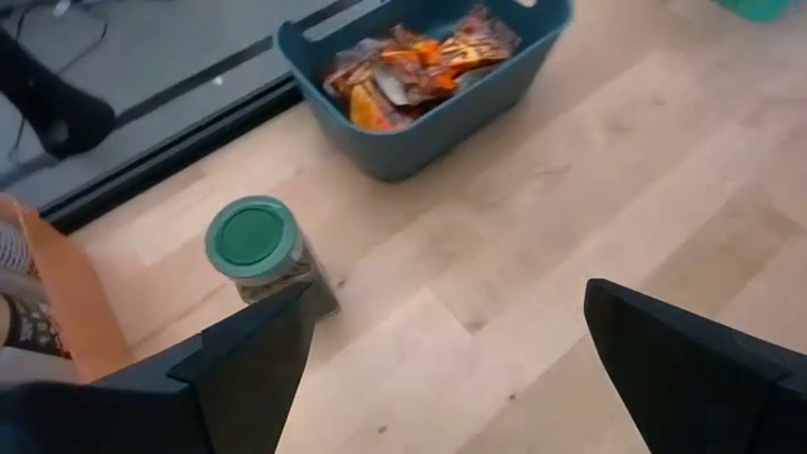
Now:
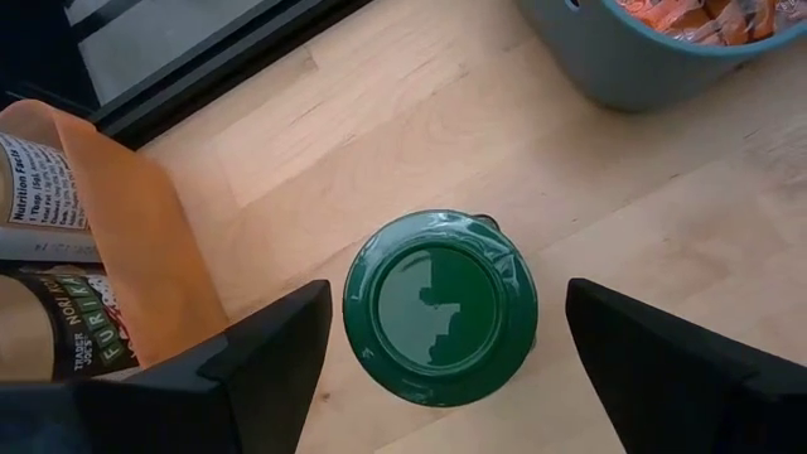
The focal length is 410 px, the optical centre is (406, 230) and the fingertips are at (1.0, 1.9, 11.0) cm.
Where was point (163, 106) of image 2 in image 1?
[90, 203]
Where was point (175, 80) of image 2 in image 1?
[102, 185]
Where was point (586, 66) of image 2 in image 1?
[357, 157]
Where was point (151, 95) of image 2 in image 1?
[83, 196]
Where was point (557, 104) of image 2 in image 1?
[354, 182]
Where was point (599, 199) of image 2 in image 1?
[383, 231]
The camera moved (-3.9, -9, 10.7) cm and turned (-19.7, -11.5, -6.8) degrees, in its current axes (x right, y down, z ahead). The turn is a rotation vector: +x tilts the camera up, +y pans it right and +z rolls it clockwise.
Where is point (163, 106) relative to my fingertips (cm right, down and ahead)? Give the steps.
Match in image 1: (90, 203)
Lens distortion: small
Corrected for the turn = (90, 203) rotated by (19.7, 11.5, 6.8) degrees = (196, 32)
Parallax in y = 32 - 106 = -74 px
Pixels from centre = 32 - 230 = -198 px
Depth = (focal length · move down - pixels from centre · move ahead) / parallax = (410 · (-9) - (-198) · 10.7) / (-74) = (-3690 - (-2118.6)) / (-74) = -1571.4 / (-74) = 21.2 cm
Right of the camera ≈ -12.7 cm
Down from the camera ≈ -6.5 cm
Offset = (right, down, depth) - fingertips = (-12.7, -6.5, 21.2) - (1.0, 1.9, 11.0) = (-13.7, -8.4, 10.2) cm
Between the fingers? no
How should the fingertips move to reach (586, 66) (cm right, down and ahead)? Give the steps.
Match in image 1: (357, 157)
Lens distortion: small
Corrected for the turn = (357, 157) rotated by (19.7, 11.5, 6.8) degrees = (459, -6)
Parallax in x = 459 - 586 = -127 px
Pixels from centre = 459 - 406 = 53 px
Depth = (focal length · move right - pixels from centre · move ahead) / parallax = (410 · (-3.9) - 53 · 10.7) / (-127) = (-1599 - 567.1) / (-127) = -2166.1 / (-127) = 17.1 cm
Right of the camera = (x - centre x) · depth / focal length = (586 - 406) · 17.1 / 410 = 7.5 cm
Down from the camera = (y - centre y) · depth / focal length = (66 - 230) · 17.1 / 410 = -6.8 cm
Offset = (right, down, depth) - fingertips = (7.5, -6.8, 17.1) - (1.0, 1.9, 11.0) = (6.5, -8.7, 6.1) cm
Between the fingers? no
